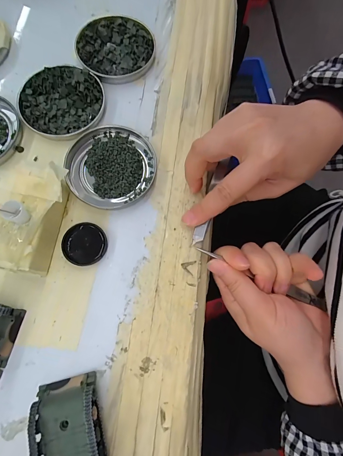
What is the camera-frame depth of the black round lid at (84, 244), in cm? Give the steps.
Opposite edges: (61, 244), (107, 244)
Physical size across the view ≈ 3.9 cm
Size in pixels = 107 − 61 = 46 px
Focal length ≈ 260 px
Depth = focal length × physical size / size in pixels = 260 × 3.9 / 46 = 22.0 cm
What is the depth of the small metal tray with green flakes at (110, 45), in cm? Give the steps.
Opposite edges: (74, 49), (154, 49)
Physical size across the view ≈ 8.2 cm
Size in pixels = 154 − 74 = 80 px
Depth = focal length × physical size / size in pixels = 260 × 8.2 / 80 = 26.6 cm
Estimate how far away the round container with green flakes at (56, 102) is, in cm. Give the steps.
Opposite edges: (17, 102), (105, 102)
Physical size across the view ≈ 8.3 cm
Size in pixels = 105 − 17 = 88 px
Depth = focal length × physical size / size in pixels = 260 × 8.3 / 88 = 24.5 cm
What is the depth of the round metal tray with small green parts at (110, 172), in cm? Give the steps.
Opposite edges: (63, 167), (156, 167)
Physical size across the view ≈ 8.3 cm
Size in pixels = 156 − 63 = 93 px
Depth = focal length × physical size / size in pixels = 260 × 8.3 / 93 = 23.2 cm
